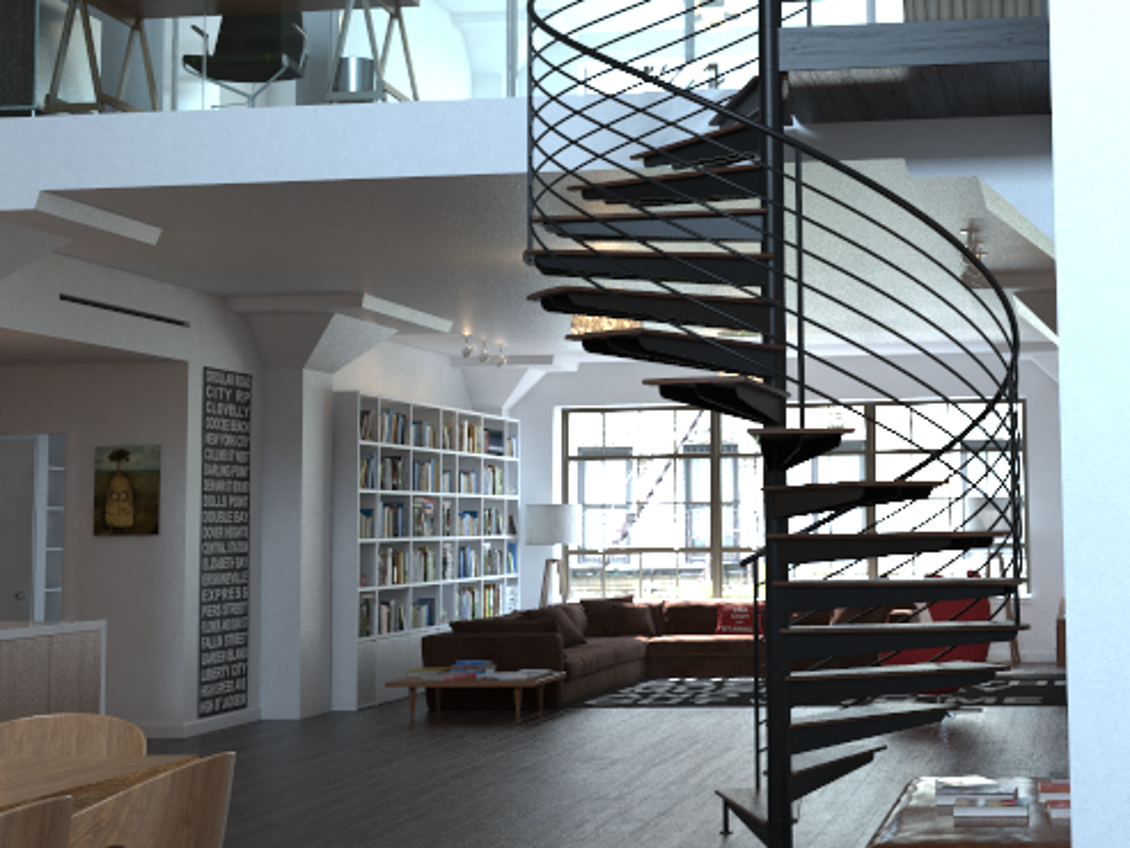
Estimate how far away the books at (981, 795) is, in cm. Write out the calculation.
Opposite edges: (935, 795), (1017, 794)
Actual size ≈ 26.2 cm
Size in pixels = sqrt((1017 - 935)^2 + (795 - 794)^2) = 82 px
Focal length ≈ 2030 px
Distance = focal length * actual size / size in pixels = 2030 * 26.2 / 82 = 648.6 cm
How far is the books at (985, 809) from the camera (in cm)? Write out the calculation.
Opposite edges: (952, 809), (1029, 810)
Actual size ≈ 23.3 cm
Size in pixels = sqrt((1029 - 952)^2 + (810 - 809)^2) = 77 px
Distance = focal length * actual size / size in pixels = 2030 * 23.3 / 77 = 614.3 cm
